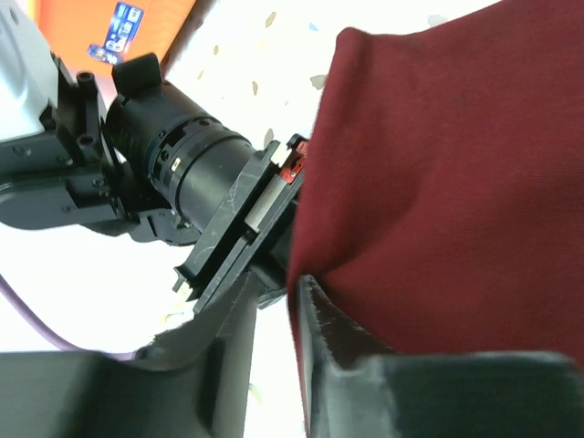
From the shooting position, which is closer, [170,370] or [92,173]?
[170,370]

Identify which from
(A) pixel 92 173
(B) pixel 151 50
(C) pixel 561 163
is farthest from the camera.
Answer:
(B) pixel 151 50

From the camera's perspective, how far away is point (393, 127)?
6.16 inches

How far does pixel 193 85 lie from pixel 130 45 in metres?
0.10

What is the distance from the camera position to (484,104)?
0.14 m

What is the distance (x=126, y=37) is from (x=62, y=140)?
1.132ft

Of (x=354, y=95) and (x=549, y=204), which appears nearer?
(x=549, y=204)

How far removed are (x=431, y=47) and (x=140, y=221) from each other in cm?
20.8

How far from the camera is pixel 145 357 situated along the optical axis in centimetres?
6.6

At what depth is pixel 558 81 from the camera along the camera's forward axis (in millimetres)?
126

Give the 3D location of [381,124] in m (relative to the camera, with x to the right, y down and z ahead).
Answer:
(0.037, -0.043, 0.158)

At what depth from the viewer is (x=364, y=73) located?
15.9 cm

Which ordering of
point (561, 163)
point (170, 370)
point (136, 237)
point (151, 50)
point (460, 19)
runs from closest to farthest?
point (170, 370) < point (561, 163) < point (460, 19) < point (136, 237) < point (151, 50)

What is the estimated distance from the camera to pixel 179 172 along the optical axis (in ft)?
0.61

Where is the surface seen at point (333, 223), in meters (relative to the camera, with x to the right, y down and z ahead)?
(0.015, 0.000, 0.149)

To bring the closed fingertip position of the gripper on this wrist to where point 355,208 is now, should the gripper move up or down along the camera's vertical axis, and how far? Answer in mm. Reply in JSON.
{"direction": "up", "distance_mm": 30}

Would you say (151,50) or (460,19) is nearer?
(460,19)

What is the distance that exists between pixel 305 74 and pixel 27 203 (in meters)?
0.20

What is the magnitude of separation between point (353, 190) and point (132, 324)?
471mm

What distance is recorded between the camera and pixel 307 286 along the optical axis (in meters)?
0.12

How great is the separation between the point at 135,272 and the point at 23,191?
383mm

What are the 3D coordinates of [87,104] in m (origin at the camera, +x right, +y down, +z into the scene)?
(-0.125, -0.070, 0.209)

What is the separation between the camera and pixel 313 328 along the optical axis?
89 mm

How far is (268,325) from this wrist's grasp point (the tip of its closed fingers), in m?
0.16

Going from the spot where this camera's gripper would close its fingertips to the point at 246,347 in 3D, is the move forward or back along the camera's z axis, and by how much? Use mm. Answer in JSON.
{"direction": "back", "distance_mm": 27}

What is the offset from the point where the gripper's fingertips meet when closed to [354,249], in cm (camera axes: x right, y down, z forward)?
(3.2, -1.3, 0.4)

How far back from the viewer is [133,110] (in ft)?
0.66
